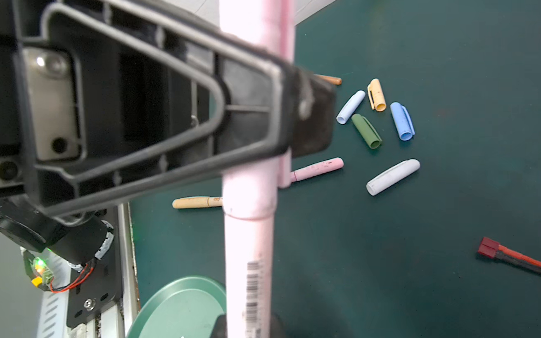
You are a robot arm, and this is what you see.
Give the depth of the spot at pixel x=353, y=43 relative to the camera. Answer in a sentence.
The camera is separated from the spot at pixel x=353, y=43 by 20 inches.
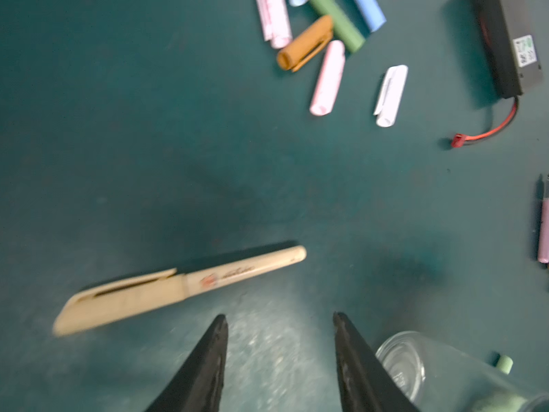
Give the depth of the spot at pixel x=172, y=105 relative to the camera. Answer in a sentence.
The camera is separated from the spot at pixel x=172, y=105 by 6 inches.
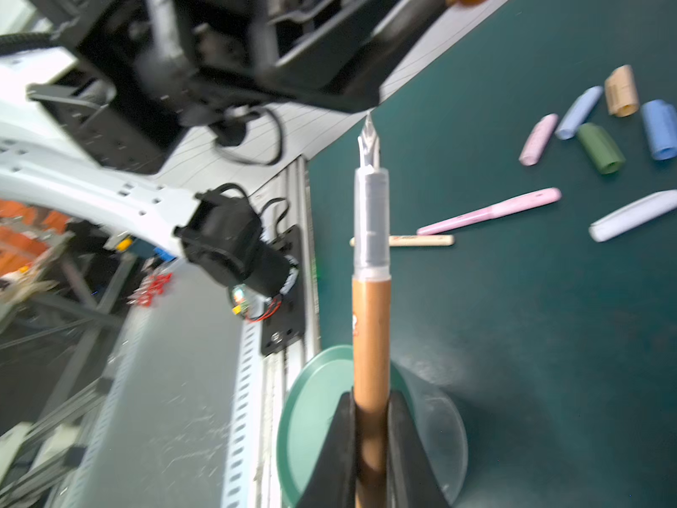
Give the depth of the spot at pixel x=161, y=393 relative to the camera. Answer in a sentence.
The camera is separated from the spot at pixel x=161, y=393 by 20 inches.
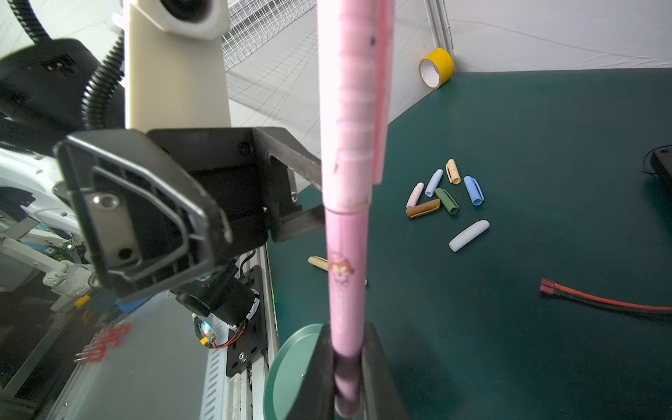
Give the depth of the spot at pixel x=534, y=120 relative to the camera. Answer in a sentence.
The camera is separated from the spot at pixel x=534, y=120 by 17 inches.
